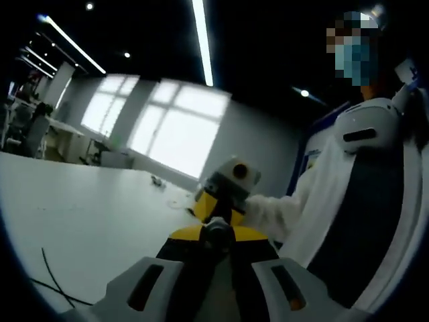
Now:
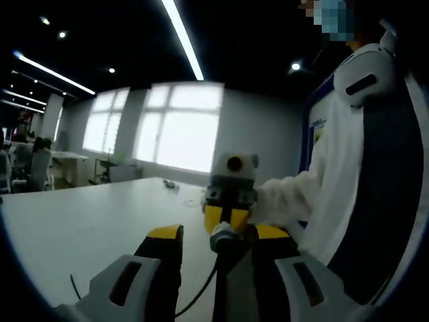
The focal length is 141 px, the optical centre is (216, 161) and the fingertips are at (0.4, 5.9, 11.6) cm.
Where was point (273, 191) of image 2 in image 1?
[257, 206]
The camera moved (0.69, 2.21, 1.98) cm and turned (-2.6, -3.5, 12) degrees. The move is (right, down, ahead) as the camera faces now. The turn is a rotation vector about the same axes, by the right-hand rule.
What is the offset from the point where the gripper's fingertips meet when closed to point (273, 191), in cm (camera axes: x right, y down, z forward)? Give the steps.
Same point in image 1: (257, 206)
Lens distortion: small
With the camera's turn undone = (257, 206) rotated by (2.6, 3.5, -12) degrees = (274, 190)
Disparity in x = 274 − 273 = 1 px, too small to triangulate
Estimated depth ≈ 33.6 cm
Right of the camera ≈ 14.6 cm
Down from the camera ≈ 7.7 cm
Offset = (right, down, depth) − fingertips = (14.6, 7.7, 33.6) − (0.4, 5.9, 11.6) = (14.2, 1.8, 22.0) cm
Between the fingers? no
